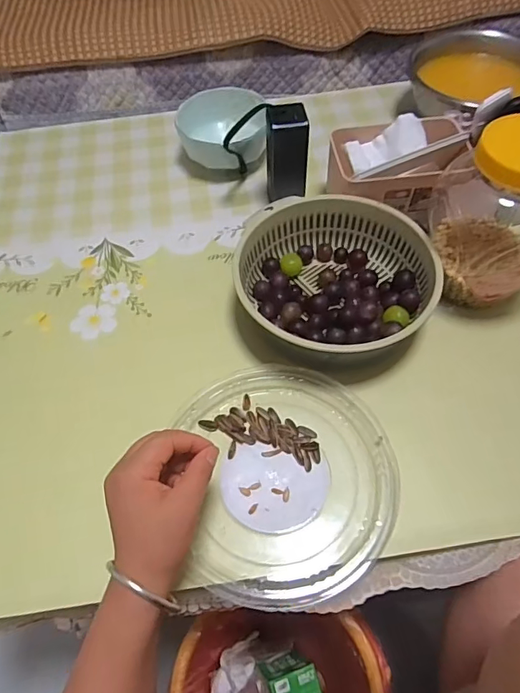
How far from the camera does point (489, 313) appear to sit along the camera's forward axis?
579 millimetres

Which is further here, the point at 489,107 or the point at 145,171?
the point at 145,171

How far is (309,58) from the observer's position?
1.20 m

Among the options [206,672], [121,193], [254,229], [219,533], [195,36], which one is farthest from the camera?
[195,36]

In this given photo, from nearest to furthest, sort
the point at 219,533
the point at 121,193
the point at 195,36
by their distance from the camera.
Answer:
the point at 219,533, the point at 121,193, the point at 195,36

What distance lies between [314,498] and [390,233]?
1.104 feet

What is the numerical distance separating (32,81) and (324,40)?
2.358 ft

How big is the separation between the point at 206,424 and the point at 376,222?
12.75 inches

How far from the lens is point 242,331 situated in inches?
22.71

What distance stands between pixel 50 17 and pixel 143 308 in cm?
110.1

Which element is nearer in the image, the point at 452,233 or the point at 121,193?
the point at 452,233

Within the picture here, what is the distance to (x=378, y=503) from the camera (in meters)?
0.45

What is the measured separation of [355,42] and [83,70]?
0.67 m

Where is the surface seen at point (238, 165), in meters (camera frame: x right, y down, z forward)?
(-0.032, -0.267, 0.695)

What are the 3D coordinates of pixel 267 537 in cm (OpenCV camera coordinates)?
(0.7, 18.0, 43.6)

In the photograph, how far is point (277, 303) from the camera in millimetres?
562

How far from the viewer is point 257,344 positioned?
22.36 inches

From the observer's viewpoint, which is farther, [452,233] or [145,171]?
[145,171]

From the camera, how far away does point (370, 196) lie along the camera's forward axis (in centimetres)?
58.9

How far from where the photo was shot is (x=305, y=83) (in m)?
1.23

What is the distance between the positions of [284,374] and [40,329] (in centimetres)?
31.5

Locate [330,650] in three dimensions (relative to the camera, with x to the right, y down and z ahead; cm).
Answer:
(10.2, 44.0, 66.7)

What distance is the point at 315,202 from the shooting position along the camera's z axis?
0.60 meters
